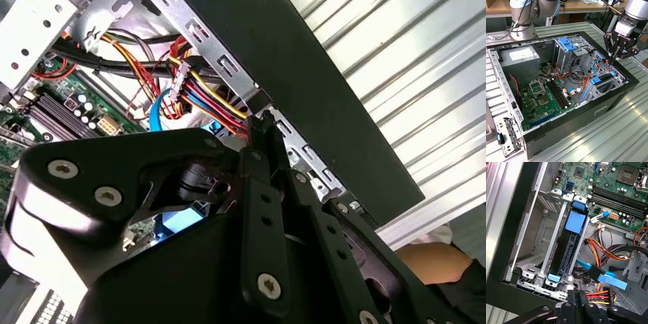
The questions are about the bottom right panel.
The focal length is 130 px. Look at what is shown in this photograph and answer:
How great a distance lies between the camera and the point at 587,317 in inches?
3.75

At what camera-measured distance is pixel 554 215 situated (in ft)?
1.12

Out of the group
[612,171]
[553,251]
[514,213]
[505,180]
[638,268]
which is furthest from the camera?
[505,180]

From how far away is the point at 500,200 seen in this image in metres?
0.35

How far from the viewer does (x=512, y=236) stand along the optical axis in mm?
173

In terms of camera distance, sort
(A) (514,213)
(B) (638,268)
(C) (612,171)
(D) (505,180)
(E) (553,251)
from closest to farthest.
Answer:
(A) (514,213)
(E) (553,251)
(B) (638,268)
(C) (612,171)
(D) (505,180)

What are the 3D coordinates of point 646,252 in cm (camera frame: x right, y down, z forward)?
(15.1, 1.8, 25.3)

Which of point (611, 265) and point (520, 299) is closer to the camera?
point (520, 299)

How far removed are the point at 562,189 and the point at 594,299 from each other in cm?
25.8

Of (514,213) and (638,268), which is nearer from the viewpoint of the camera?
(514,213)

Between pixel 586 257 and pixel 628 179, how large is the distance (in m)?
0.21

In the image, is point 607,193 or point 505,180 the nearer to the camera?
point 607,193

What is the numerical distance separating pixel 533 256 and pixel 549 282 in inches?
4.76

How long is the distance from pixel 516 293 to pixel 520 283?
0.01m

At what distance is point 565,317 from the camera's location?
0.09m

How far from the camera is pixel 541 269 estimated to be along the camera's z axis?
0.629 ft

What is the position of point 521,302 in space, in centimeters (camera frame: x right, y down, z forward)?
(-6.1, 7.9, 17.6)

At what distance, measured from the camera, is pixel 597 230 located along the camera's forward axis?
31.9cm

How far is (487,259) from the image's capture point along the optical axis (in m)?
0.35

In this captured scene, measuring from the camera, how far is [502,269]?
0.17 m

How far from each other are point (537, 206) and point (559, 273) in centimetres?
14.8

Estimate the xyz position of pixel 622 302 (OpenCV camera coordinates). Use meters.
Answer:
(0.102, 0.110, 0.241)

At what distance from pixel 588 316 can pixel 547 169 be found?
0.843ft
